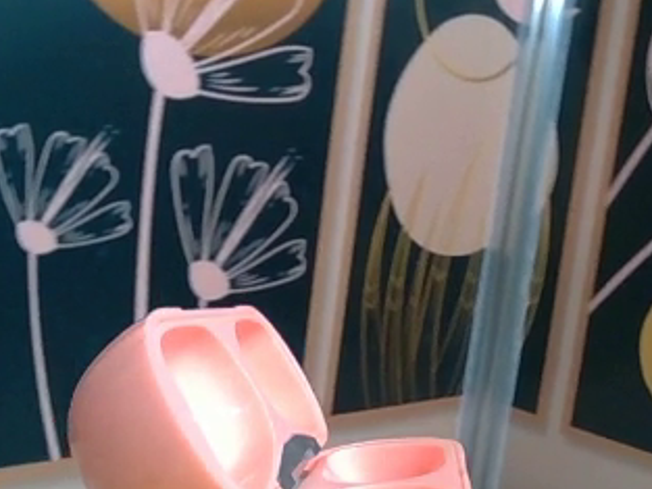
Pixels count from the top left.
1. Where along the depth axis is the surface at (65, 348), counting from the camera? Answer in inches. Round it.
24 inches
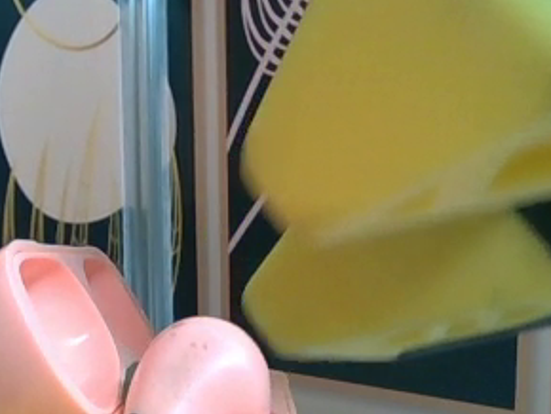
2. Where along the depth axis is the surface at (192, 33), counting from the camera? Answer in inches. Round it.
33 inches
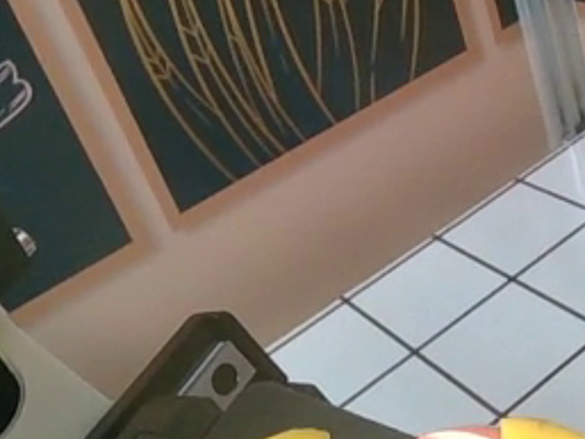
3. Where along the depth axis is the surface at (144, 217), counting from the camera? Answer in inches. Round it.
29 inches
